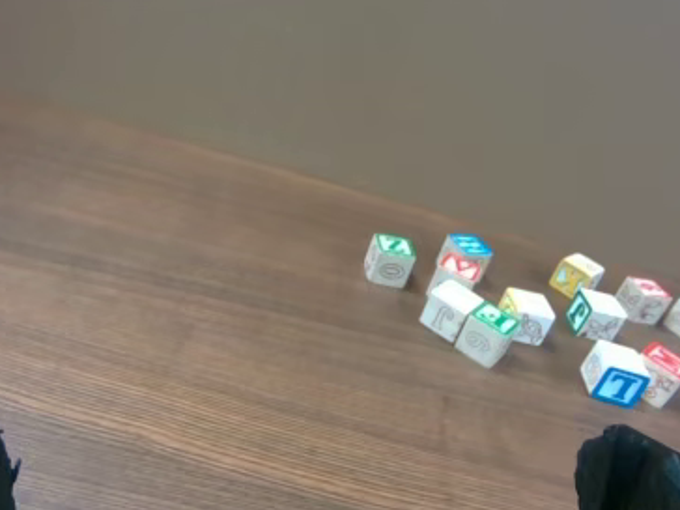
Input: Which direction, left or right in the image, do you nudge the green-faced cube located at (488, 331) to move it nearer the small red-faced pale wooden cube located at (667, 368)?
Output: Right.
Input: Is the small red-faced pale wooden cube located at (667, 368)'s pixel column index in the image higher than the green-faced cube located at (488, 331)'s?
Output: Yes.
